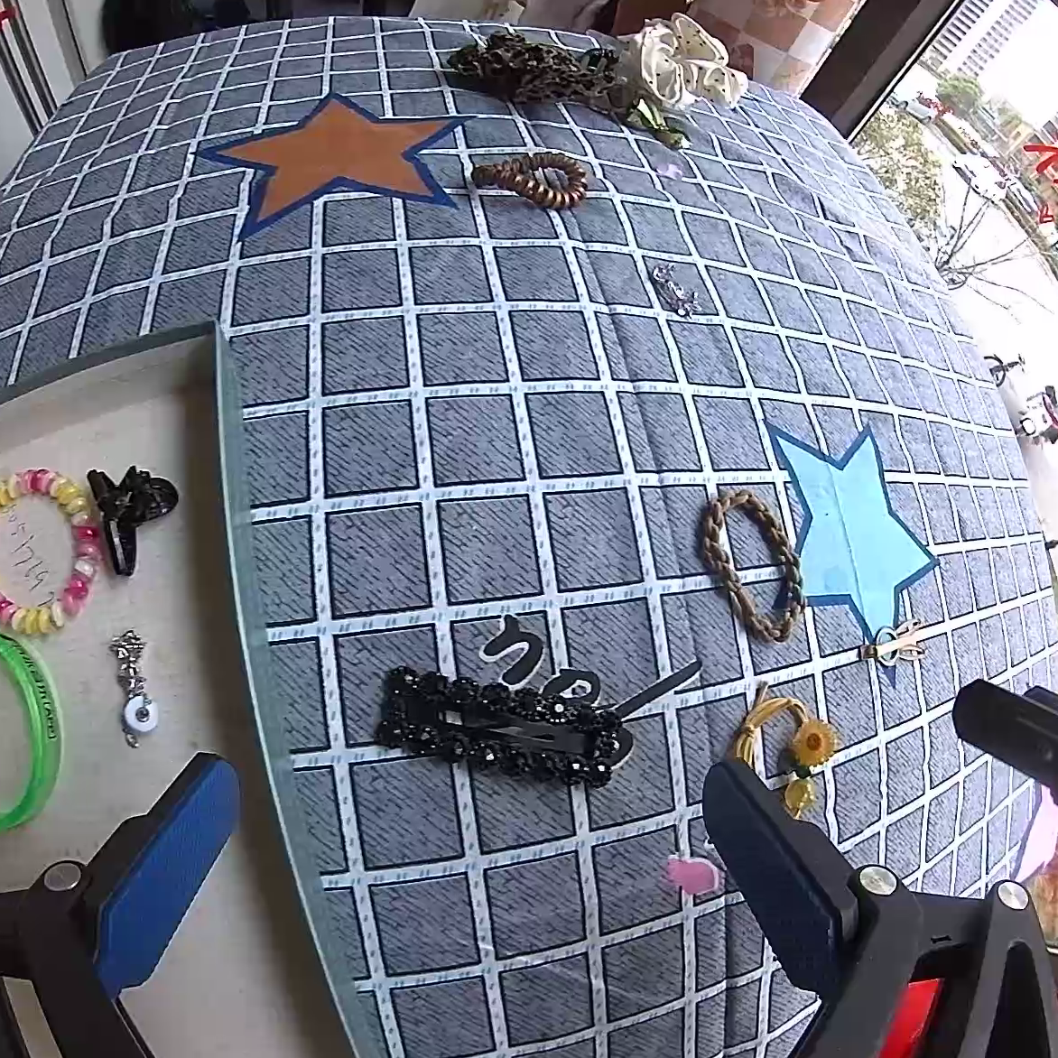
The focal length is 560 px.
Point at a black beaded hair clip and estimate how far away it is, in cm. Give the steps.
Pixel: (524, 733)
Edge pixels: (497, 769), (513, 690)
Apparent size = sqrt((513 - 497)^2 + (769 - 690)^2) = 81 px
True size: about 2.7 cm
Depth = focal length * true size / apparent size = 560 * 2.7 / 81 = 18.7 cm
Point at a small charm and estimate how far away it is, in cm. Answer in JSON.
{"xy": [137, 717], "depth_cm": 16.1}
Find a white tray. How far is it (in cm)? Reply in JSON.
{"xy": [237, 1015], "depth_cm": 15.0}
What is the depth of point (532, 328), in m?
0.218
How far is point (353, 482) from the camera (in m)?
0.195
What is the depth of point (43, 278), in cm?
19.7
